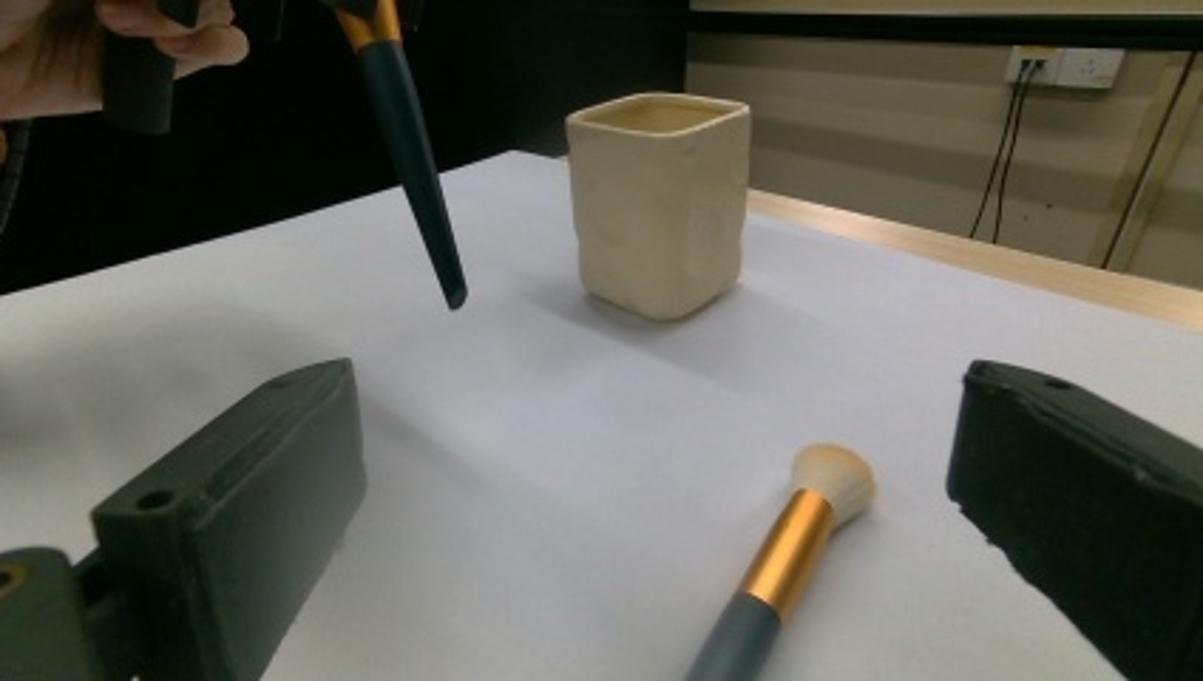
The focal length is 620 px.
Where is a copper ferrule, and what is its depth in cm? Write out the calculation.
Pixel: (775, 580)
Opposite edges: (766, 537), (815, 565)
Apparent span = √((815 - 766)² + (565 - 537)²) = 56 px
Actual span ≈ 1.7 cm
Distance from the camera = focal length × actual span / apparent span = 620 × 1.7 / 56 = 18.8 cm
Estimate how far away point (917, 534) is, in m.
0.220
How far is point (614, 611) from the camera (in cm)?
20.2
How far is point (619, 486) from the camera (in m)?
0.249
